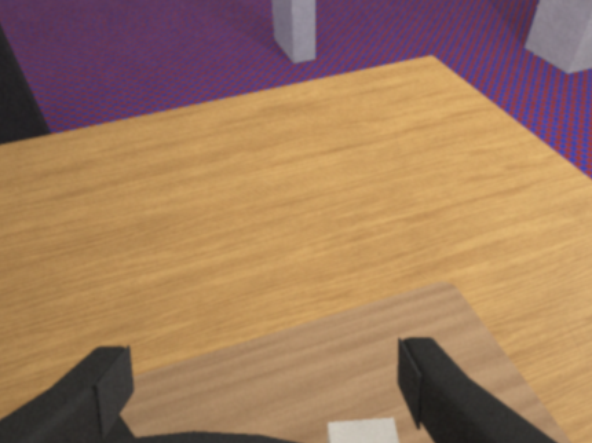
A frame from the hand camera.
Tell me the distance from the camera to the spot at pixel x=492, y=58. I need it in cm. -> 207.1
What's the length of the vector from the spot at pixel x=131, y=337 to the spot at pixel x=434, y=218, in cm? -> 27.1
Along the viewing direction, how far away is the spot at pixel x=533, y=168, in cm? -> 46.8
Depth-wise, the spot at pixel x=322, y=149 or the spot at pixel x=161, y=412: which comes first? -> spot at pixel x=161, y=412
